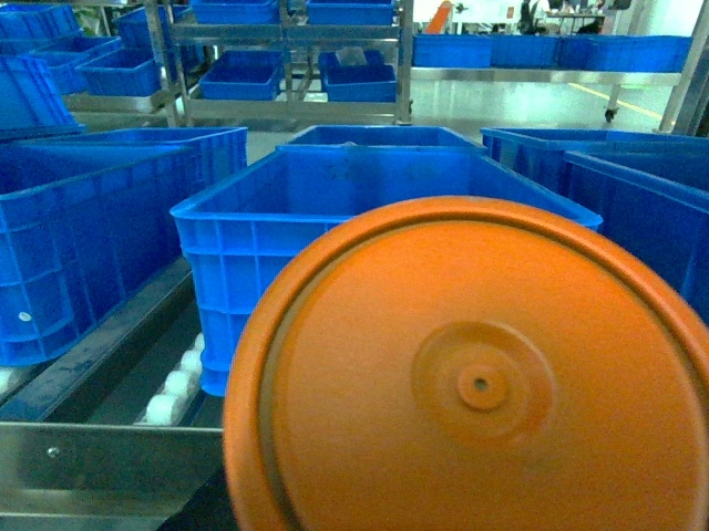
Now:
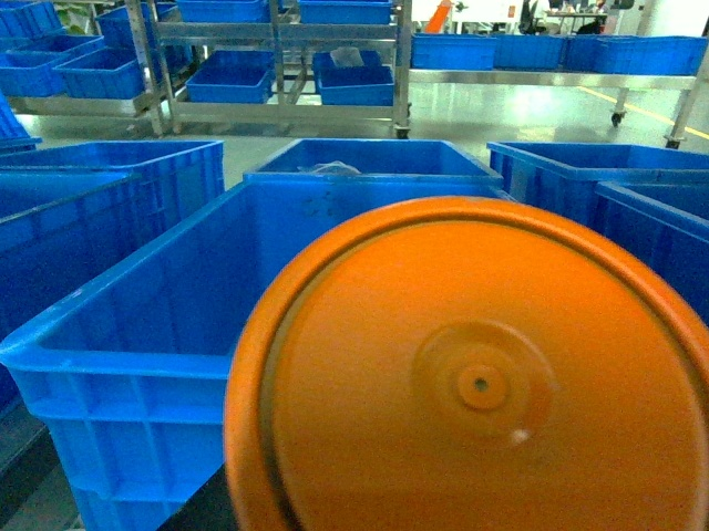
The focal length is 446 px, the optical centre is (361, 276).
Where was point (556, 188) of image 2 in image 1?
[534, 158]
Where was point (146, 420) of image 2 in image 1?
[256, 254]
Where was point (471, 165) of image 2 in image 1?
[463, 141]
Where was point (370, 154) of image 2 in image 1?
[377, 136]
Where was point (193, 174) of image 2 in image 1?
[224, 154]
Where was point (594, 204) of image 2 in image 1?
[562, 169]
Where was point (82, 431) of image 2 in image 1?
[213, 267]
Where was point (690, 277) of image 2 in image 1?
[625, 212]
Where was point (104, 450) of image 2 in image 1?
[227, 279]
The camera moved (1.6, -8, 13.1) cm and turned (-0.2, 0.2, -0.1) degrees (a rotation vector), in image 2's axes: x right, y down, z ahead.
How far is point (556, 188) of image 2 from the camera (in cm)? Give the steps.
Match in image 1: (534, 158)
Lens distortion: small
Without the rotation = (534, 158) rotated by (0.2, -0.2, 0.1) degrees = (533, 157)
Shift in y = 157 − 188 = -31 px
Pixels from centre = 157 − 276 = -119 px
Depth = (focal length × move down − pixels from centre × move ahead) ÷ shift = (446 × (-8) − (-119) × 13.1) ÷ (-31) = (-3568 − (-1558.9)) ÷ (-31) = -2009.1 ÷ (-31) = 64.8 cm
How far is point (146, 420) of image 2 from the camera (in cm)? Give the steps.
Match in image 1: (256, 254)
Lens distortion: small
Without the rotation = (256, 254) rotated by (0.2, -0.2, 0.1) degrees = (254, 252)
Shift in y = 252 − 420 = -168 px
Pixels from centre = 252 − 276 = -24 px
Depth = (focal length × move down − pixels from centre × move ahead) ÷ shift = (446 × (-8) − (-24) × 13.1) ÷ (-168) = (-3568 − (-314.4)) ÷ (-168) = -3253.6 ÷ (-168) = 19.4 cm
